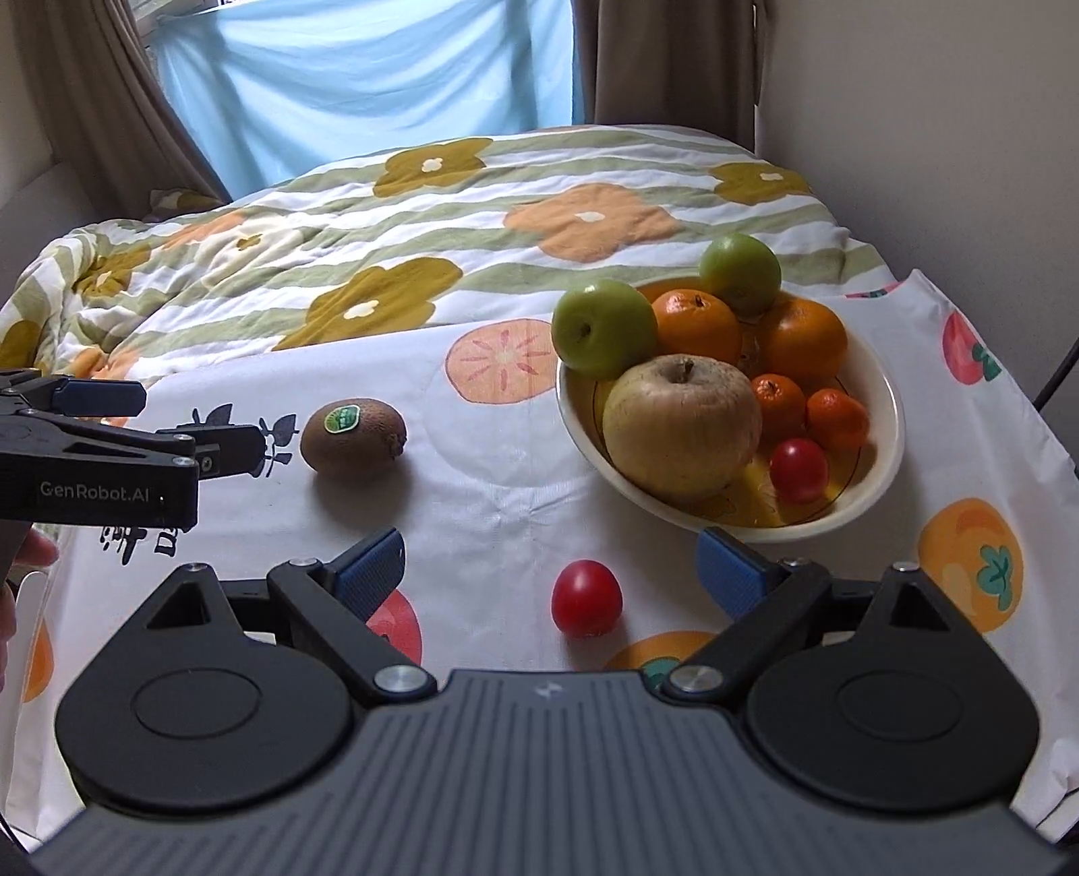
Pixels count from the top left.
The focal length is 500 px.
Q1. Rotate this image 180 degrees: would the small red tomato at (x=586, y=600) then appear lower than the orange at (x=837, y=421)?
A1. no

Q2. If a hook dragged the orange at (x=837, y=421) horizontally until it lined up with the picture's centre, would it move right or left?
A2. left

Q3. Should a gripper that must stay clear of the orange at (x=837, y=421) avoid moving left from the small red tomato at (x=586, y=600), as seen by the camera?
A3. no

Q4. After a quarter turn to the right, which edge would the bowl at (x=747, y=509) be closer to, the top or bottom?
A4. bottom

Q5. Cutting away the image from the bottom up, is the small red tomato at (x=586, y=600) gone before the orange at (x=837, y=421)?
A5. yes

Q6. If only the right half of the picture were kept, would the part of the bowl at (x=747, y=509) be cropped out?
A6. no

